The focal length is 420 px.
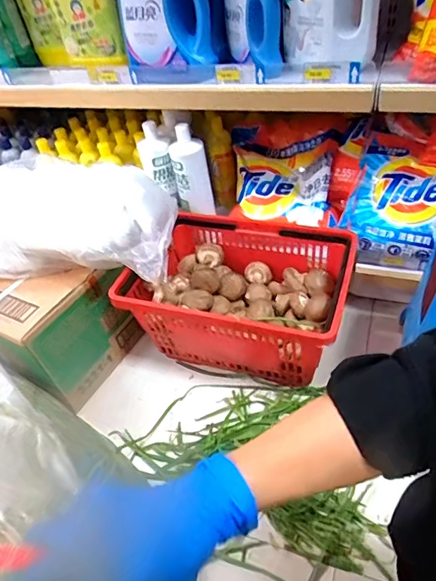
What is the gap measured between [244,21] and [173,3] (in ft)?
0.418

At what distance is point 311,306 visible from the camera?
0.799 m

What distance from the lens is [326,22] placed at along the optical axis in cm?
69.6

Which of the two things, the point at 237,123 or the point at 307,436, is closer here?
the point at 307,436

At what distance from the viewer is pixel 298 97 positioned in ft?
2.413

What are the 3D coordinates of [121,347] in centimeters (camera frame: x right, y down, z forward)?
(-21.0, 12.5, 93.7)

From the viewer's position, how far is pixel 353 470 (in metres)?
0.299

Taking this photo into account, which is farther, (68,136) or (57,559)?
(68,136)

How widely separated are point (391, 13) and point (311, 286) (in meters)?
0.633

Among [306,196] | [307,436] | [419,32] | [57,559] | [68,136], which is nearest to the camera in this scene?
[307,436]

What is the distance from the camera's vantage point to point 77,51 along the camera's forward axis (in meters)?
0.866

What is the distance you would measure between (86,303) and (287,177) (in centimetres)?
52.8

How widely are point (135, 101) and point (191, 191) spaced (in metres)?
0.207

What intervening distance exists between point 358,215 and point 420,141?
0.223m

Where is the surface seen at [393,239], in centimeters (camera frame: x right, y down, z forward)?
(35.2, -10.3, 83.3)

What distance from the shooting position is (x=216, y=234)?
3.159 ft

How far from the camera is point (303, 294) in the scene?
864mm

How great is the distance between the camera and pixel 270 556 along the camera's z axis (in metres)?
0.626

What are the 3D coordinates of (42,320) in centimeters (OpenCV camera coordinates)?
(-30.3, 5.3, 74.8)

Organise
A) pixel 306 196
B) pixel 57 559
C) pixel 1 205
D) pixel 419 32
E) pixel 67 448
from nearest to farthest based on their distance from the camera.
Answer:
pixel 57 559
pixel 67 448
pixel 419 32
pixel 1 205
pixel 306 196

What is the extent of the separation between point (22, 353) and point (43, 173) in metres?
0.364

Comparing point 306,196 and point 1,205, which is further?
point 306,196

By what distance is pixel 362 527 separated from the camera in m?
0.655
